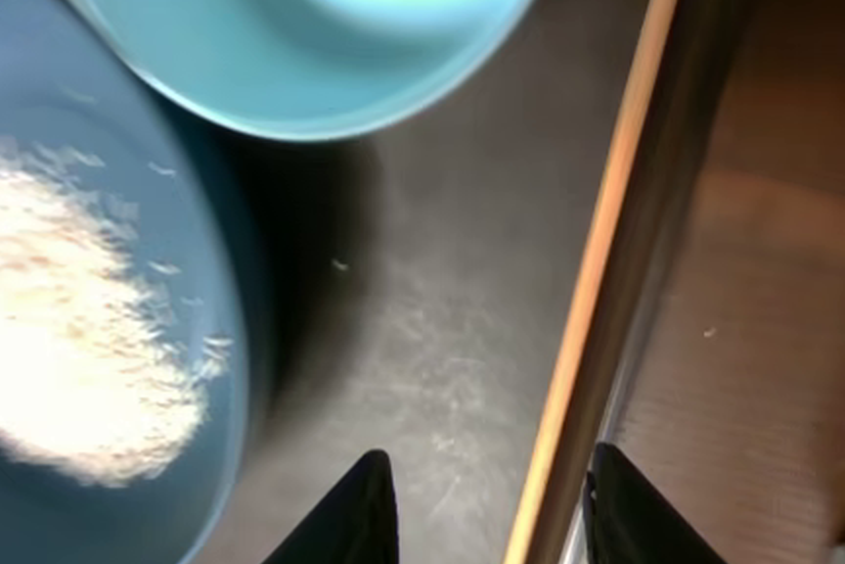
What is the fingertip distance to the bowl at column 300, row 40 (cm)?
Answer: Around 12.9 centimetres
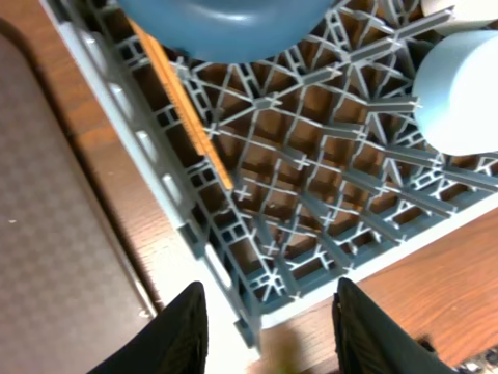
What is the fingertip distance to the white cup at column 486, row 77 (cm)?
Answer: Around 28.7 centimetres
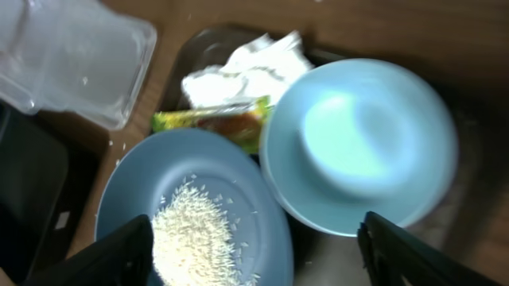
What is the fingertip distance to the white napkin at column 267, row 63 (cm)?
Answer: Around 16.3 centimetres
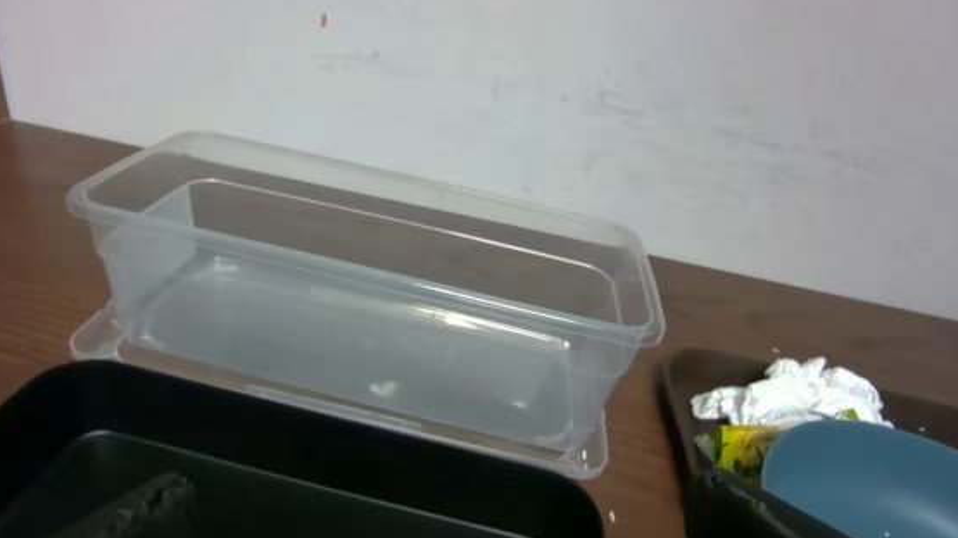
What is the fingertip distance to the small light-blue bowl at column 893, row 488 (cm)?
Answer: Around 35.5 centimetres
